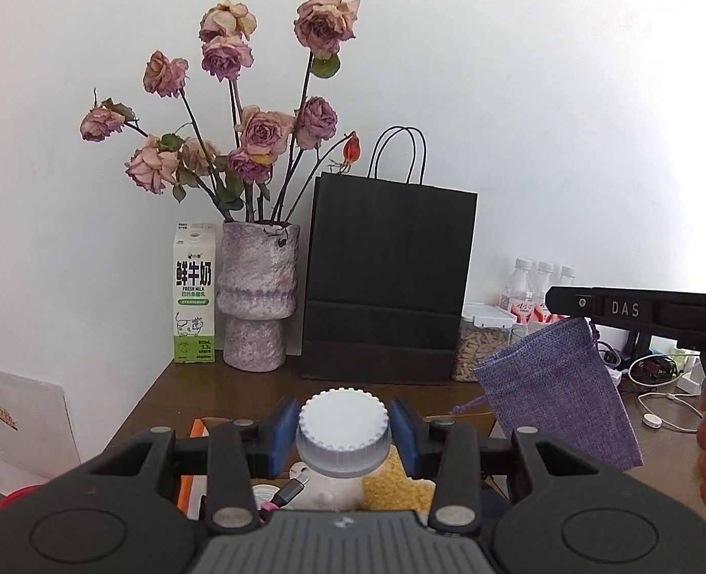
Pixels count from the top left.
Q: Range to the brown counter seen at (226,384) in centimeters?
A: 55 cm
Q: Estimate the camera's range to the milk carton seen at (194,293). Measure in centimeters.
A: 58 cm
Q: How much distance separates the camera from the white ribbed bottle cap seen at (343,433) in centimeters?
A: 13 cm
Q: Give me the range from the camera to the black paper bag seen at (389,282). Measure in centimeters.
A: 60 cm
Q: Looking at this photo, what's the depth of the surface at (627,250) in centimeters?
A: 75 cm
